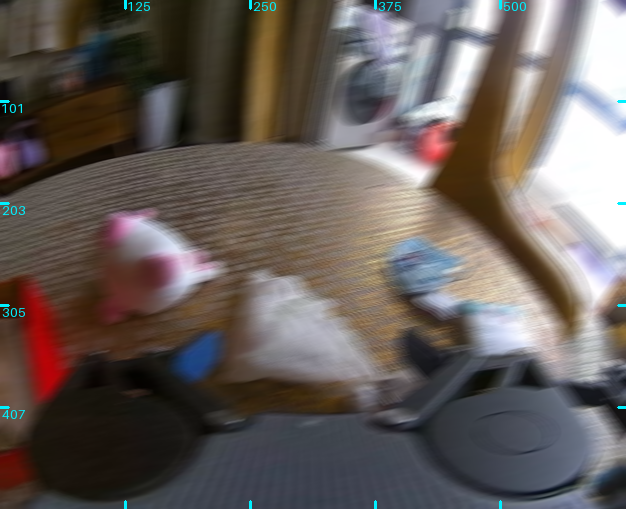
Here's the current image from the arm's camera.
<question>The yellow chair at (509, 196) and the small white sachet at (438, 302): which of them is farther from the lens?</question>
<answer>yellow chair</answer>
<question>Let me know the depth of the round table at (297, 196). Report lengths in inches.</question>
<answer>18.3</answer>
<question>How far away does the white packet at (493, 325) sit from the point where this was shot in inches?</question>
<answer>12.0</answer>
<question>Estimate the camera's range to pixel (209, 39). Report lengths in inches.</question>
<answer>44.6</answer>
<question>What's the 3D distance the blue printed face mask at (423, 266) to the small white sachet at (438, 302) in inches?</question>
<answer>2.3</answer>
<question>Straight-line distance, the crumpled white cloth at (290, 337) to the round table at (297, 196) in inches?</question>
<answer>11.1</answer>
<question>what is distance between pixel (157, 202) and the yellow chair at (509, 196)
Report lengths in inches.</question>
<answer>32.5</answer>
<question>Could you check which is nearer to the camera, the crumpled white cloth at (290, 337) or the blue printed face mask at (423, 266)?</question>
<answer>crumpled white cloth</answer>
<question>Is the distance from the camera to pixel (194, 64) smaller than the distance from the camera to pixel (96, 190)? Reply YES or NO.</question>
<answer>NO.</answer>
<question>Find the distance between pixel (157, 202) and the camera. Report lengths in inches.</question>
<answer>15.7</answer>
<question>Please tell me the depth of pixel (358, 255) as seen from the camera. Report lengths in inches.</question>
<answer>15.3</answer>
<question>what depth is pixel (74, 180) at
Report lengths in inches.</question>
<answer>16.0</answer>
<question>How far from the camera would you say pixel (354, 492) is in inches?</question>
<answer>1.4</answer>
